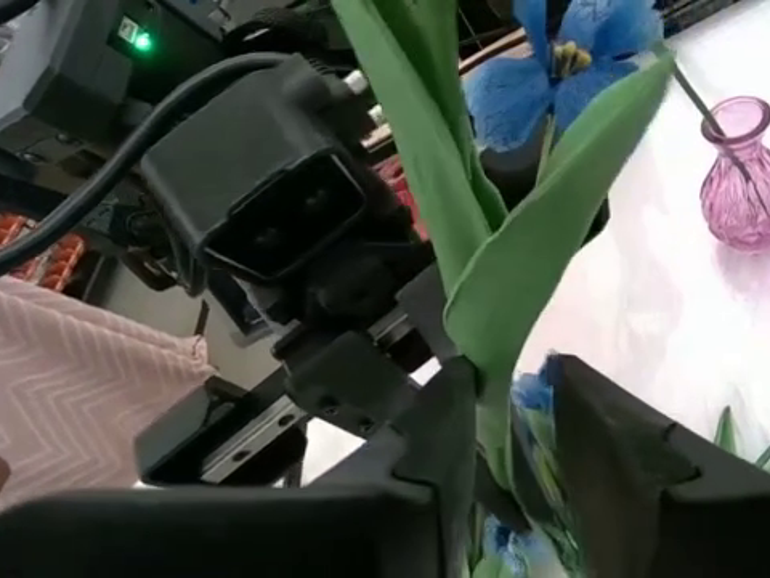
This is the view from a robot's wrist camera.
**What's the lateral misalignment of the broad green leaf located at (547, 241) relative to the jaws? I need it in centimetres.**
0.5 right

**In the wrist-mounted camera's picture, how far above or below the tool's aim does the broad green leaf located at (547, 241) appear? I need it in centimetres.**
3.0 up

